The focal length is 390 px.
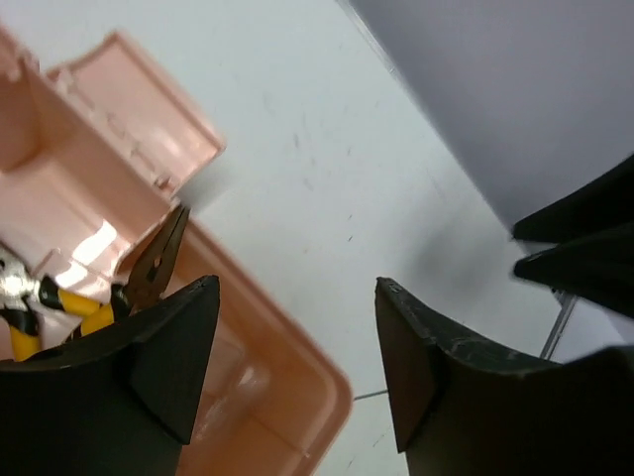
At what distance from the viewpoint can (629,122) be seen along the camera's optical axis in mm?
392

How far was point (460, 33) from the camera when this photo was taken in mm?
432

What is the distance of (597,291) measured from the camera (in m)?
0.217

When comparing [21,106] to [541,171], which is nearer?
[21,106]

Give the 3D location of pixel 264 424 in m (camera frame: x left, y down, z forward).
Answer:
(0.032, 0.132, 0.280)

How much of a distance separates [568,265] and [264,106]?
0.280 metres

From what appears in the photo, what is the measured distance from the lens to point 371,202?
41.1cm

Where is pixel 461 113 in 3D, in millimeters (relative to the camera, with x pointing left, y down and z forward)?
(-194, -164, 496)

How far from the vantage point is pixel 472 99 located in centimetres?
47.6

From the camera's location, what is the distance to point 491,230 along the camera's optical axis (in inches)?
19.39

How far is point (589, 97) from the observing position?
39.8 centimetres

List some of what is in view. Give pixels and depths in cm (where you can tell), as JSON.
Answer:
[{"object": "pliers", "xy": [97, 320]}, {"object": "toolbox", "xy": [287, 397], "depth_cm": 28.7}]

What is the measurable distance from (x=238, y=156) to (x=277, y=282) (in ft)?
0.388

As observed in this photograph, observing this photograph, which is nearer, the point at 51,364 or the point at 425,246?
the point at 51,364

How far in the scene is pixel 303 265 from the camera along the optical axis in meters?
0.363

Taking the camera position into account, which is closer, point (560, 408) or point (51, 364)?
point (560, 408)

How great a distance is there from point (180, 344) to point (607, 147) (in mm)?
495

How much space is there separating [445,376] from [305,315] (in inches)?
11.36
